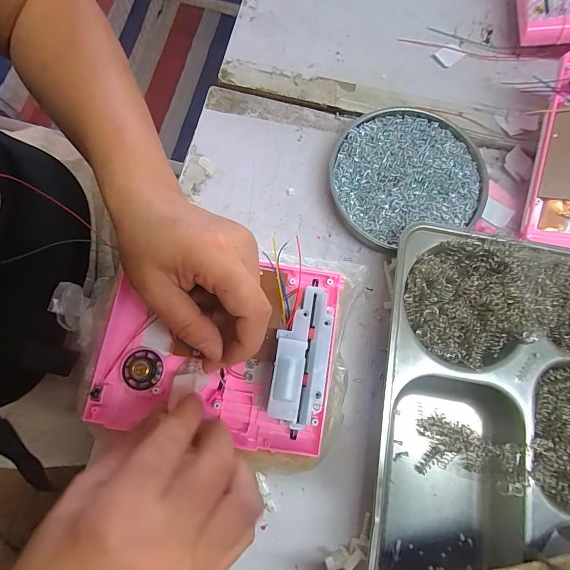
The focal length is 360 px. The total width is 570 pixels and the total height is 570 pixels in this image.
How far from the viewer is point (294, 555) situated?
269 millimetres

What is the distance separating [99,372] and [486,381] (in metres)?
0.280

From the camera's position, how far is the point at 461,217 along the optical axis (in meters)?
0.309

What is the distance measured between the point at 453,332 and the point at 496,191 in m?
0.156

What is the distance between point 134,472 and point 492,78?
1.465ft

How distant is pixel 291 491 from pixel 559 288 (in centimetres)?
25.7

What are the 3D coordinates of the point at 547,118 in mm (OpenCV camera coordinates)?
(220, -140, 301)

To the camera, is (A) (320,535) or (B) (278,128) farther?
(B) (278,128)

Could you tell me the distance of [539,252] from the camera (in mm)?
283

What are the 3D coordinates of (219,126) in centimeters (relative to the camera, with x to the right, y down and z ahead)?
(-6.3, -15.3, 34.6)

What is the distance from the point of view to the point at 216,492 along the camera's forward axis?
16.9 cm

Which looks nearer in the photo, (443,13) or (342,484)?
(342,484)

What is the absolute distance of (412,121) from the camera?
33.1 cm

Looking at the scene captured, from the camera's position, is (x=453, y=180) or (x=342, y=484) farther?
(x=453, y=180)

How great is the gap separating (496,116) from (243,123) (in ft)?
0.804

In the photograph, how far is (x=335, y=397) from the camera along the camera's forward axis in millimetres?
268

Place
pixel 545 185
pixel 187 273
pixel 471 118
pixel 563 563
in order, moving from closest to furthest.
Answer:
pixel 187 273, pixel 563 563, pixel 545 185, pixel 471 118

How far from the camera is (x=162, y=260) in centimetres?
20.4

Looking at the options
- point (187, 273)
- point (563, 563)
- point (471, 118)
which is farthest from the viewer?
point (471, 118)

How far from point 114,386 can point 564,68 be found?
436mm

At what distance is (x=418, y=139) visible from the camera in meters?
0.329

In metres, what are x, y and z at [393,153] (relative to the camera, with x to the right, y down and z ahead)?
(0.099, -0.121, 0.329)

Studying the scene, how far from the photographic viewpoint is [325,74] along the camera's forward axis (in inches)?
13.94
